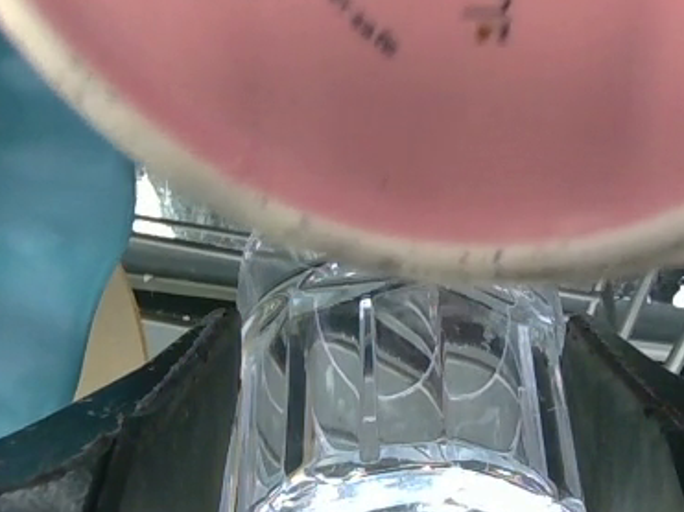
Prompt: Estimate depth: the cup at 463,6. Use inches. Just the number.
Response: 2.2

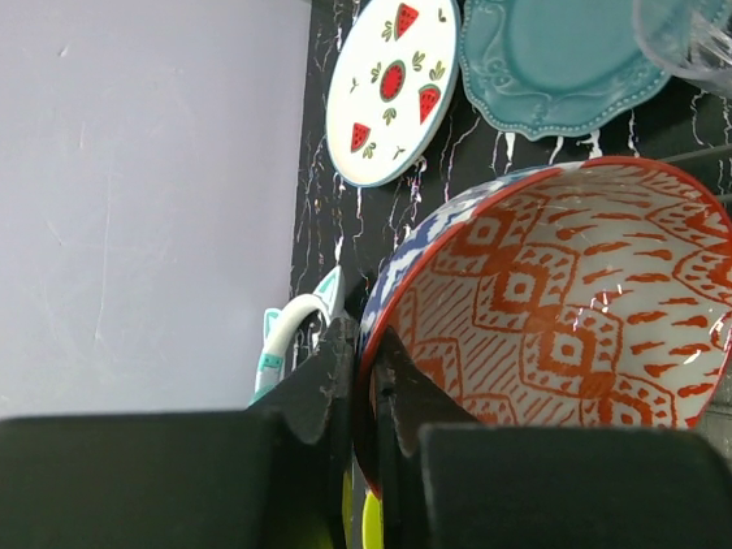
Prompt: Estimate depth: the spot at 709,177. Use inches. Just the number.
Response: 10.5

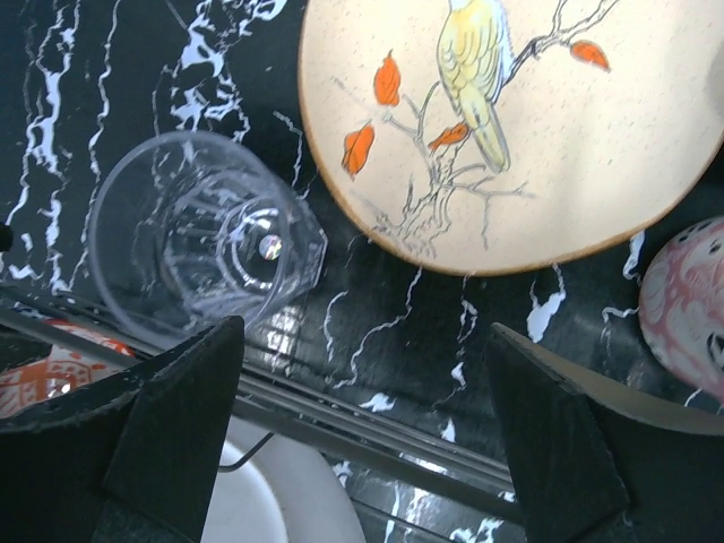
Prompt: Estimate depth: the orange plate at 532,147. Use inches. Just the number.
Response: 8.7

